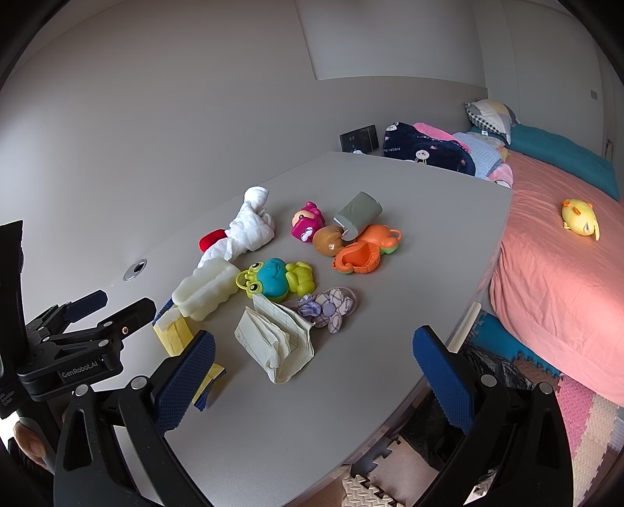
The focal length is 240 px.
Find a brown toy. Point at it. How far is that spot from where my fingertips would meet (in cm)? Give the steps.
Where the fingertips would meet: at (314, 330), depth ≈ 12.9 cm
Brown toy: at (328, 243), depth ≈ 26.3 cm
Forward = object depth - fingertip depth = 26.3 - 12.9 = 13.4 cm
Right of the fingertips ≈ 1.6 cm
Down from the fingertips ≈ -5.9 cm
Distance = sqrt(forward^2 + right^2 + down^2) = sqrt(13.4^2 + 1.6^2 + (-5.9)^2) = 14.7 cm
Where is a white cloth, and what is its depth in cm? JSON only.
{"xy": [250, 231], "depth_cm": 30.2}
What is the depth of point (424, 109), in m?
0.857
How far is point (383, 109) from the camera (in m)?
0.692
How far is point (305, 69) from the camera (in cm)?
46.4
